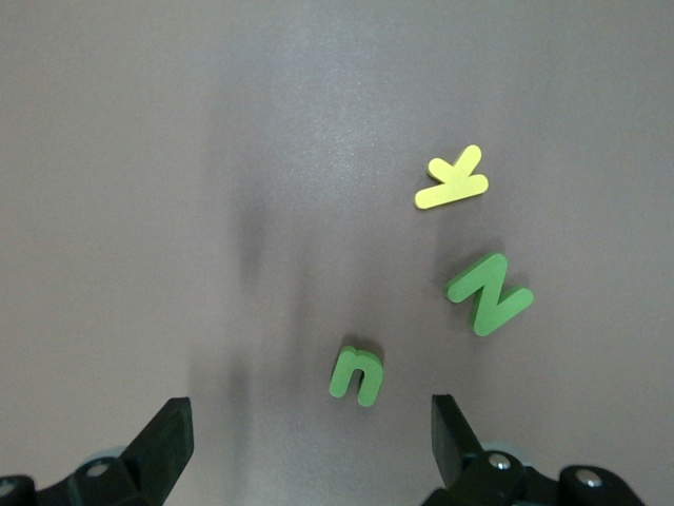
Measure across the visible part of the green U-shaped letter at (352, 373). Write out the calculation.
Physical size ≈ 2.3 cm
Edge pixels: (334, 368), (380, 383)
Apparent size = sqrt((380 - 334)^2 + (383 - 368)^2) = 48 px
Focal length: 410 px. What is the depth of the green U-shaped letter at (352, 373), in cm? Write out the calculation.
Depth = focal length * physical size / apparent size = 410 * 2.3 / 48 = 19.6 cm
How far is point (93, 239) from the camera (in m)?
0.201
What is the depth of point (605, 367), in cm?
19.6
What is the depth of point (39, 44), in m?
0.193
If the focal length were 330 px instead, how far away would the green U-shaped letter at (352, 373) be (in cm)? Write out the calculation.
Depth = focal length * physical size / apparent size = 330 * 2.3 / 48 = 15.8 cm
